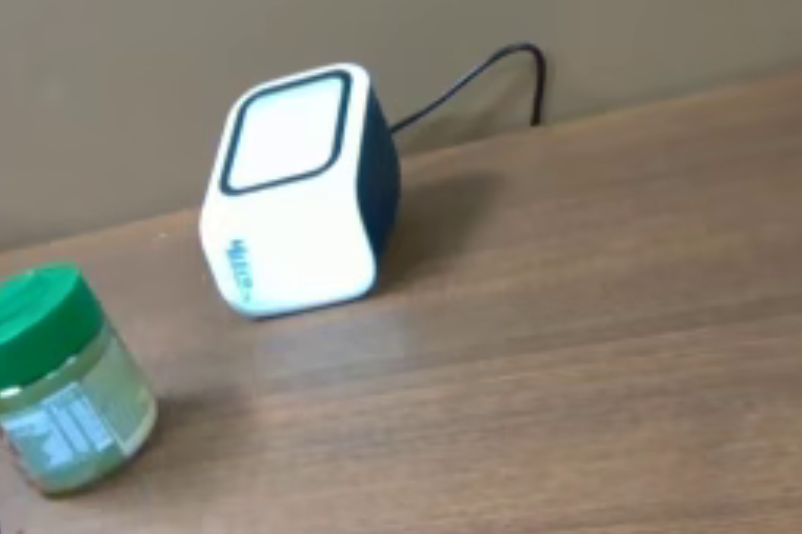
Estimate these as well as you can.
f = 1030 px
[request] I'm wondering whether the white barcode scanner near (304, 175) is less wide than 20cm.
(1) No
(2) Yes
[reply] 2
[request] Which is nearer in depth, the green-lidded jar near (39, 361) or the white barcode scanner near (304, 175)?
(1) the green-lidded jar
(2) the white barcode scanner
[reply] 1
